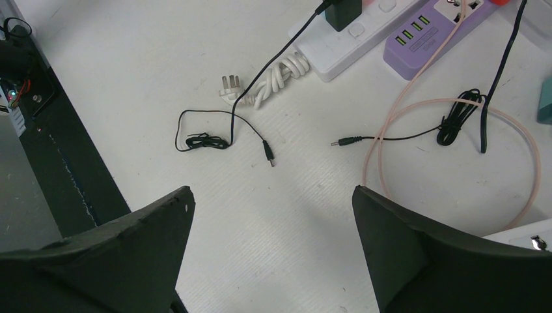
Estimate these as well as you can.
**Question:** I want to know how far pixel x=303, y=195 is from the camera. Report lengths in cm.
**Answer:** 33.7cm

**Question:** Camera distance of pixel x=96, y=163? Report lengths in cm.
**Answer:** 44.2cm

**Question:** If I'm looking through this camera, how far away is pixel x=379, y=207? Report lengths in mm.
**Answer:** 112mm

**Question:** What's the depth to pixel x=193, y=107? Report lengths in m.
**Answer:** 0.402m

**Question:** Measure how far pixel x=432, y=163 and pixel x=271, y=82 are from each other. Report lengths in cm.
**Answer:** 20.7cm

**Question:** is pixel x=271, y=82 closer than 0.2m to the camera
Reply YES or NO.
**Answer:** NO

